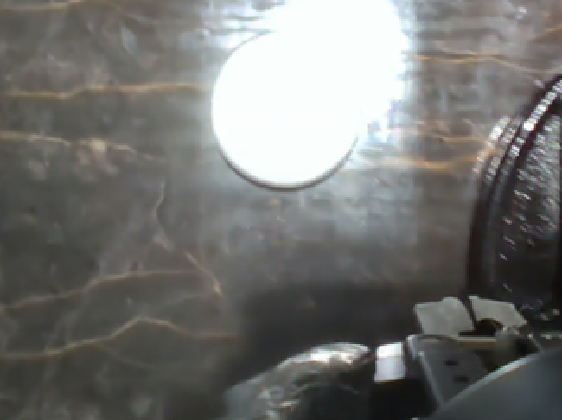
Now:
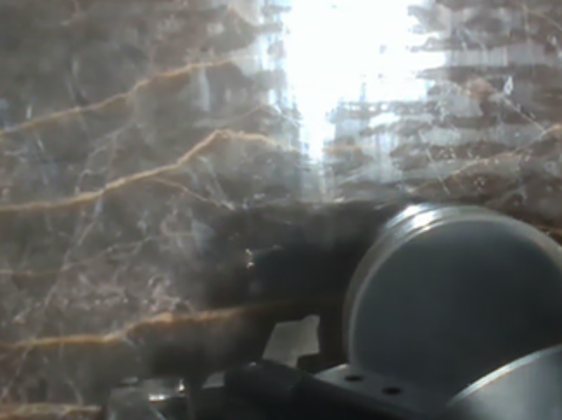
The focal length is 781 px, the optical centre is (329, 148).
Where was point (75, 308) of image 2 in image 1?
[44, 75]
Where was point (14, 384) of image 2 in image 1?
[2, 118]
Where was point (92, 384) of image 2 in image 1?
[50, 123]
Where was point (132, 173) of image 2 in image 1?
out of view
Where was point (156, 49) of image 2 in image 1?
out of view
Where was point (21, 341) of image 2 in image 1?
[9, 92]
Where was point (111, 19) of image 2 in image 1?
out of view
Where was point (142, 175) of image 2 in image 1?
out of view
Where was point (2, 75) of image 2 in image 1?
out of view
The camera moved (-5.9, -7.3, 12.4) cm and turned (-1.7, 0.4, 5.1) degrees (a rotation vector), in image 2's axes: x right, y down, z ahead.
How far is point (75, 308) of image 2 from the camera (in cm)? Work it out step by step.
Match in image 1: (44, 75)
Lens distortion: small
Corrected for the turn = (44, 75) rotated by (1.7, -0.4, -5.1) degrees = (31, 77)
Disparity in y = 77 - 308 = -231 px
Pixels from centre = 77 - 148 = -71 px
Depth = (focal length * move down - pixels from centre * move ahead) / disparity = (781 * (-7.3) - (-71) * 12.4) / (-231) = (-5701.3 - (-880.4)) / (-231) = -4820.9 / (-231) = 20.9 cm
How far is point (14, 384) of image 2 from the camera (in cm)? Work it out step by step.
Match in image 1: (2, 118)
Lens distortion: small
Corrected for the turn = (2, 118) rotated by (1.7, -0.4, -5.1) degrees = (-7, 124)
Disparity in y = 124 - 384 = -260 px
Pixels from centre = 124 - 148 = -24 px
Depth = (focal length * move down - pixels from centre * move ahead) / disparity = (781 * (-7.3) - (-24) * 12.4) / (-260) = (-5701.3 - (-297.6)) / (-260) = -5403.7 / (-260) = 20.8 cm
